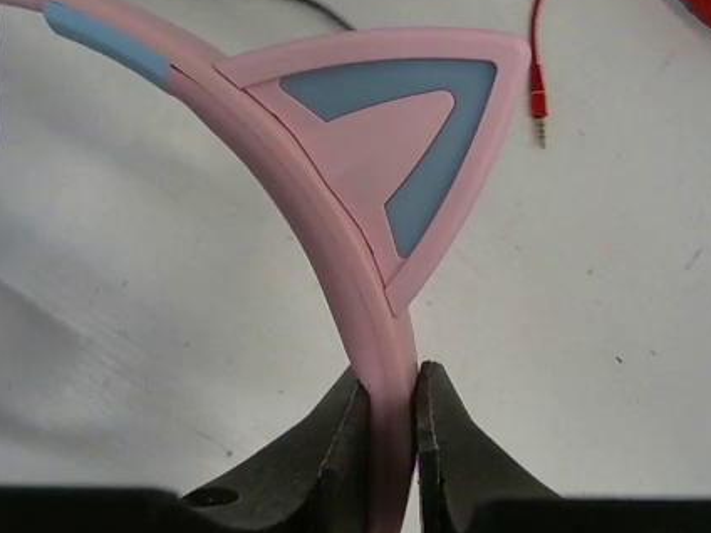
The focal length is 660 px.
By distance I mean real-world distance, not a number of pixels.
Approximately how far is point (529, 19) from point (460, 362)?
16.3cm

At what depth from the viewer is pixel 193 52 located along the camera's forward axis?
0.11 meters

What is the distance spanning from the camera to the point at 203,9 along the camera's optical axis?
27.1 cm

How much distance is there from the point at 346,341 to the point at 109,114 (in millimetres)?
185

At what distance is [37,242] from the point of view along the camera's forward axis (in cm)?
26.5

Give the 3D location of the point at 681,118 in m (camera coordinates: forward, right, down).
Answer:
(0.326, 0.168, -0.077)

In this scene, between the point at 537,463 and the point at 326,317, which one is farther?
the point at 537,463

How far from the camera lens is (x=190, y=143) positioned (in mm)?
274

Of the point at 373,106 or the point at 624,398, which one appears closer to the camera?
the point at 373,106

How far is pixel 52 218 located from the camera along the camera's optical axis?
266 millimetres

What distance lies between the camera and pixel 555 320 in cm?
32.0

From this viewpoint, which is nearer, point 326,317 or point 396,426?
point 396,426

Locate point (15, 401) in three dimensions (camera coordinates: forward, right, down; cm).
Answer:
(26.9, -13.3, 5.3)

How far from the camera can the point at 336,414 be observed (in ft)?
0.36

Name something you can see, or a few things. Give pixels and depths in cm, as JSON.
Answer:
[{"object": "pink headband", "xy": [309, 180], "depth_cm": 11.5}, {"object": "red plug", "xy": [537, 103], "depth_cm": 30.4}]

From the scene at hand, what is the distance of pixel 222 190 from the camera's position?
0.28m

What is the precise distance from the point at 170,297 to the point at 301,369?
63mm

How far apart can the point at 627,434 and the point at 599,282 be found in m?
0.09
